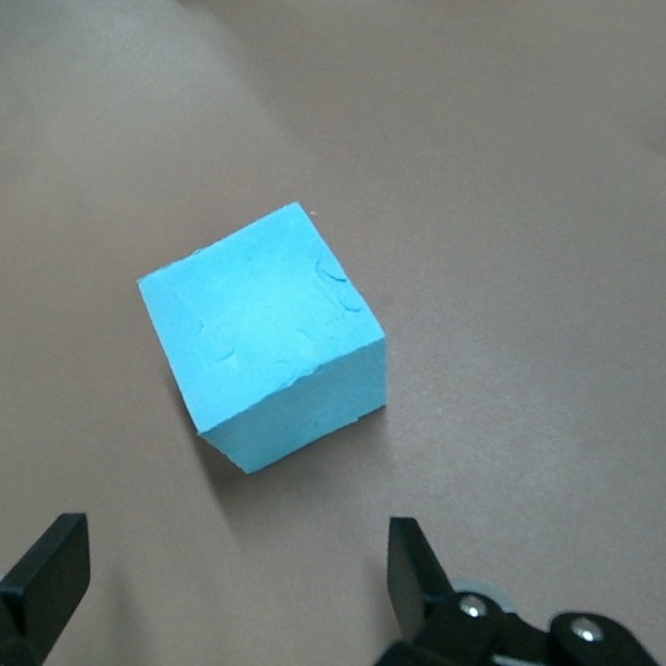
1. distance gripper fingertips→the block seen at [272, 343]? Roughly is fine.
Roughly 2 in.
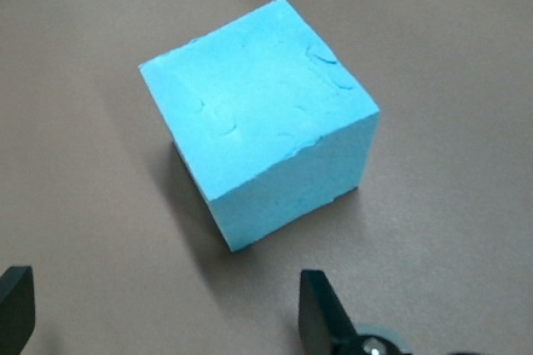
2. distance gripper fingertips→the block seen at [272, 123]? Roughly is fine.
Roughly 3 in.
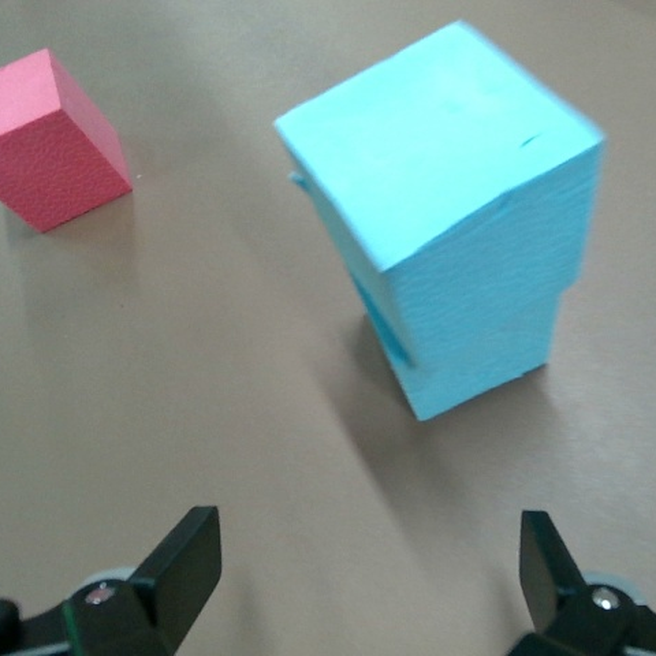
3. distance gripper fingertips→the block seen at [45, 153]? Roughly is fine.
Roughly 10 in.
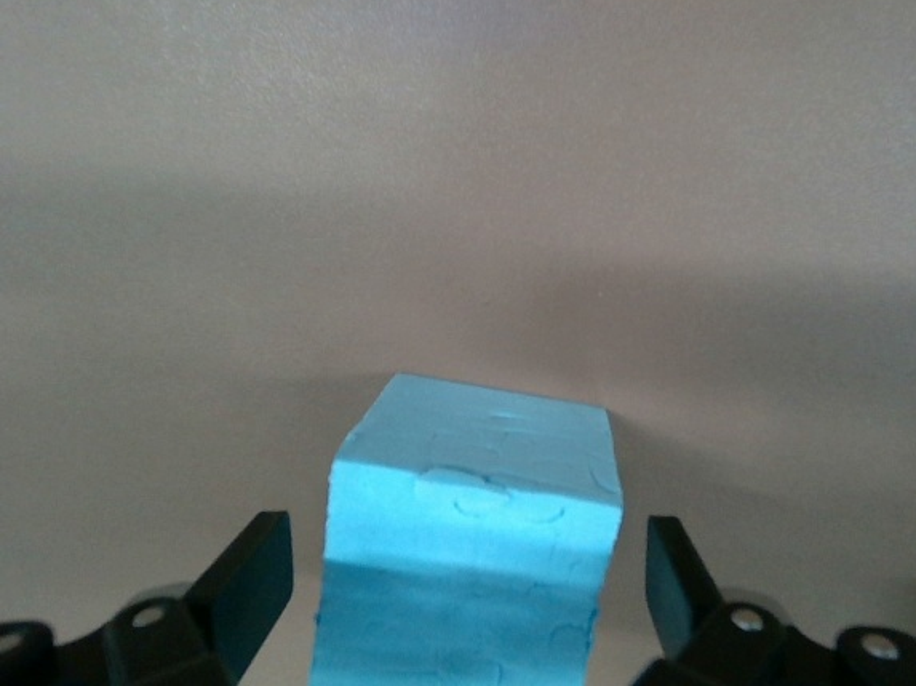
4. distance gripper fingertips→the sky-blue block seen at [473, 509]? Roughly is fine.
Roughly 2 in.
